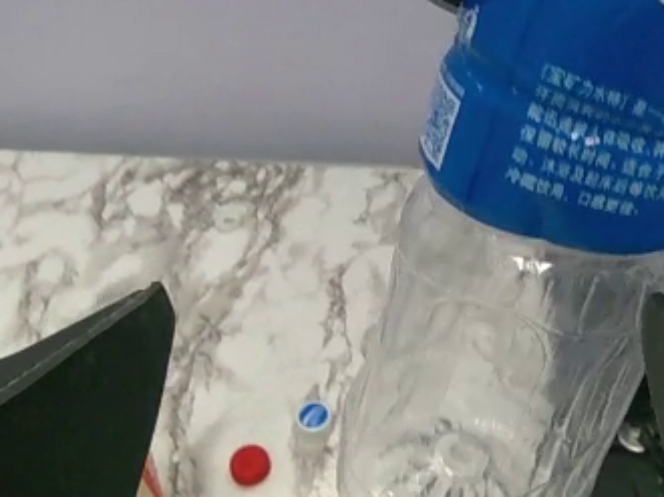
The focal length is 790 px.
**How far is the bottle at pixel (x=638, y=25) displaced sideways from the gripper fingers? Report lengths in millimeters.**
That's 36 millimetres to the right.

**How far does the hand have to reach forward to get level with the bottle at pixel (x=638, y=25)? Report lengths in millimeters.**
Looks like 16 millimetres.

